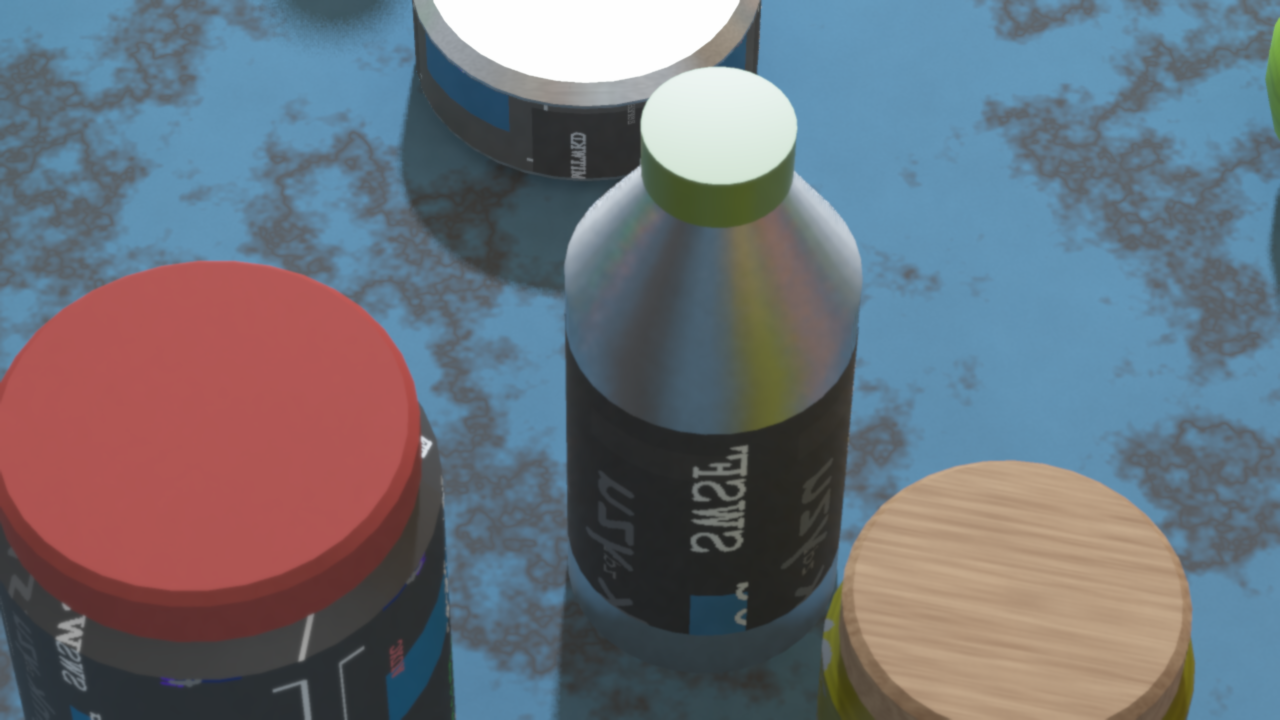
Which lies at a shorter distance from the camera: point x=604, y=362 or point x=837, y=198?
Point x=604, y=362
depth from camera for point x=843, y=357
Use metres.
0.750 meters
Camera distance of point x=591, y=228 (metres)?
0.747 meters
